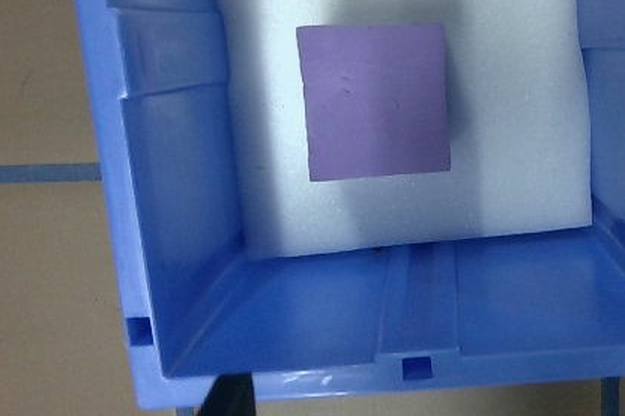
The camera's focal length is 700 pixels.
the purple block real width	0.055 m
depth reading for the purple block	0.274 m
